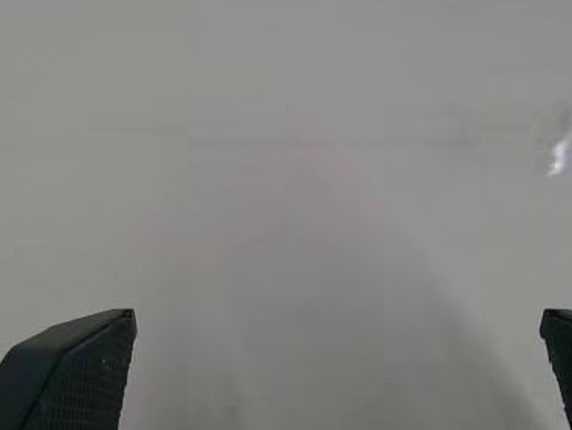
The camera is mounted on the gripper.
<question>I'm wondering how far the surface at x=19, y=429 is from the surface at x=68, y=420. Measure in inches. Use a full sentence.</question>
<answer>The real-world distance between the surface at x=68, y=420 and the surface at x=19, y=429 is approximately 0.4in.</answer>
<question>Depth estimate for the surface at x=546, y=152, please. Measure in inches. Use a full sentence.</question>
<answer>The surface at x=546, y=152 has a depth from the camera of 10.3in.</answer>
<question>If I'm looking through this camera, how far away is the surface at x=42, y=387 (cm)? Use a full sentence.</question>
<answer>Measured from the camera, the surface at x=42, y=387 is 6.6cm away.</answer>
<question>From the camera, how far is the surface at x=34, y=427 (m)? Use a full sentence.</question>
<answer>In camera coordinates, the surface at x=34, y=427 has a depth of 0.062m.</answer>
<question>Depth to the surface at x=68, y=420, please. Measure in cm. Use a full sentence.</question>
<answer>From where the picture was taken, the surface at x=68, y=420 is about 7.1cm away.</answer>
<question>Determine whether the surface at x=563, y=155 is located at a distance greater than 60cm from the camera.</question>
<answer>No.</answer>
